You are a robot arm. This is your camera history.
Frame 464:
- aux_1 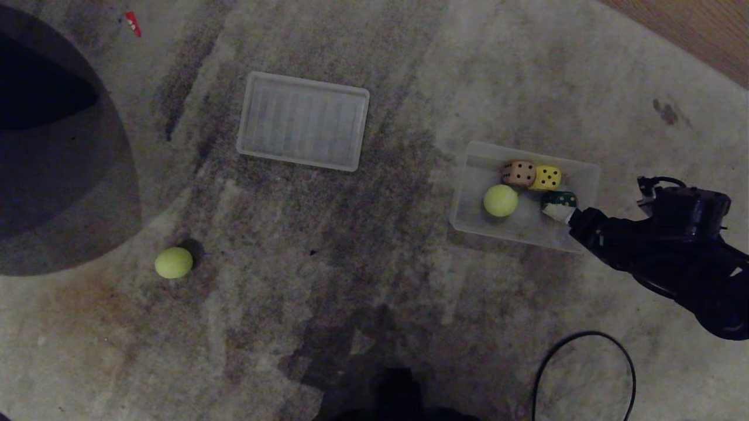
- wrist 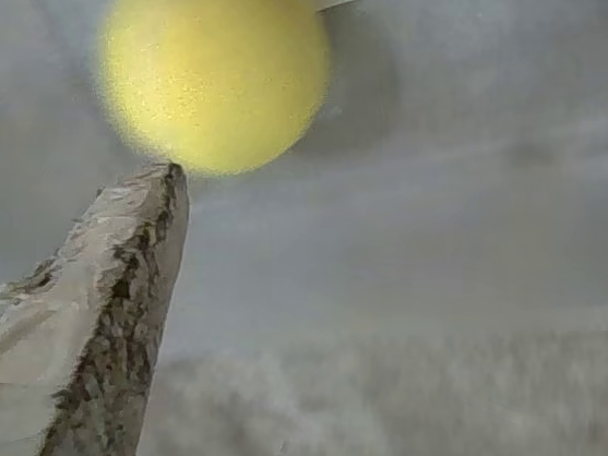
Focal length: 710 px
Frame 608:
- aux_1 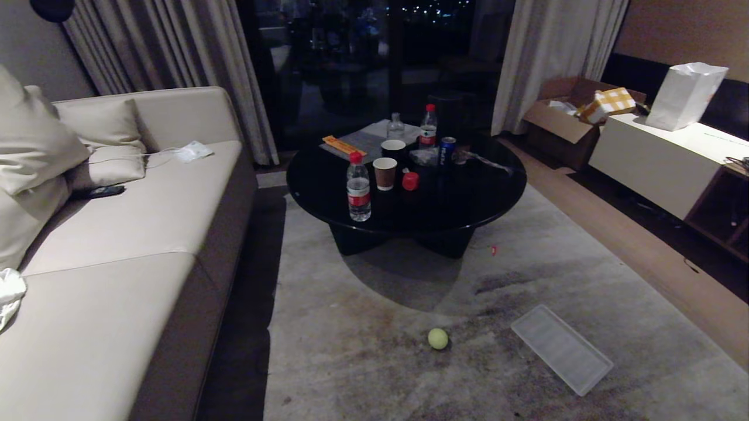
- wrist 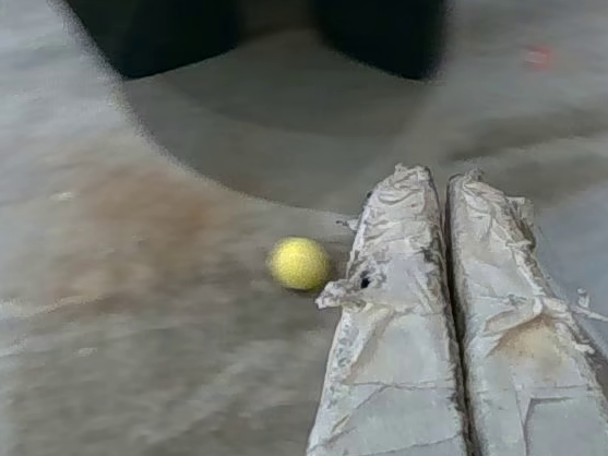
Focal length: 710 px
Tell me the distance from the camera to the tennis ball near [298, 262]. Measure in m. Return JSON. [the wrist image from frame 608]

{"result_m": 0.89}

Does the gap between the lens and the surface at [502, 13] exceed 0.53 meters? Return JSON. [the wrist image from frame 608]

{"result": true}

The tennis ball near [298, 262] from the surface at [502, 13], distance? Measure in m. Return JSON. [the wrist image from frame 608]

{"result_m": 0.66}

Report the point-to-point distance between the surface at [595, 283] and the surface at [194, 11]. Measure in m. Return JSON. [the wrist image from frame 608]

{"result_m": 0.77}

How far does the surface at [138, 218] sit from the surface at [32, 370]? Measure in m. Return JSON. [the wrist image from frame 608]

{"result_m": 0.26}

